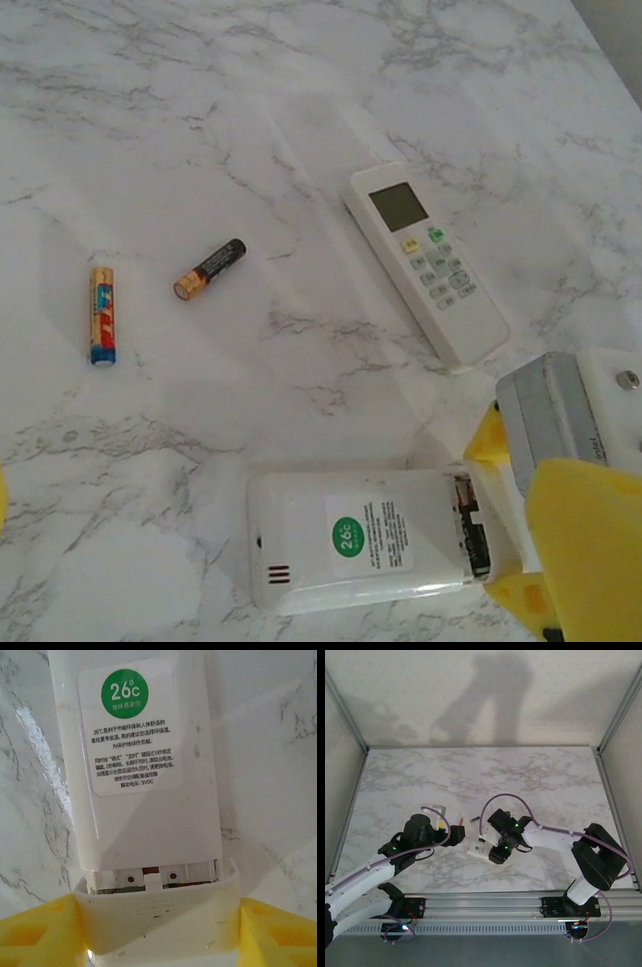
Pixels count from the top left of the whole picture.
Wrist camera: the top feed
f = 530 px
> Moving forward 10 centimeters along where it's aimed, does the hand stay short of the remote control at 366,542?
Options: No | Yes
No
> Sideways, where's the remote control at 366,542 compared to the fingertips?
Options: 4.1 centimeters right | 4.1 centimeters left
4.1 centimeters right
